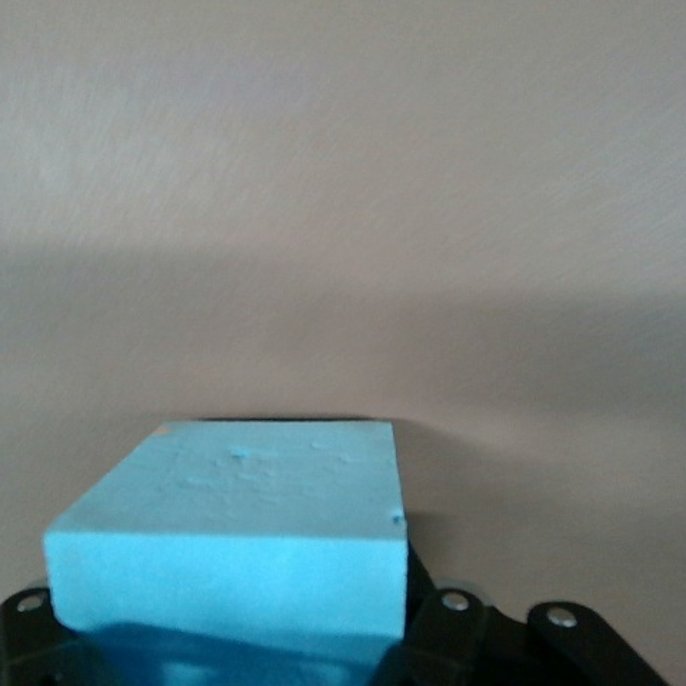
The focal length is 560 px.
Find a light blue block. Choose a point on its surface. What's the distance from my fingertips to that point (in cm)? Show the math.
Where the fingertips would meet: at (271, 558), depth ≈ 16.4 cm
Light blue block: at (246, 532), depth ≈ 9.2 cm
Forward = object depth - fingertip depth = 9.2 - 16.4 = -7.2 cm
Right of the fingertips ≈ 0.0 cm
Down from the fingertips ≈ -3.2 cm
Straight-line distance = sqrt(forward^2 + right^2 + down^2) = sqrt((-7.2)^2 + 0.0^2 + (-3.2)^2) = 7.9 cm
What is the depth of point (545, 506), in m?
0.154
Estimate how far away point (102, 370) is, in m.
0.163
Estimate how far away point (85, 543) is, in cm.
9.3
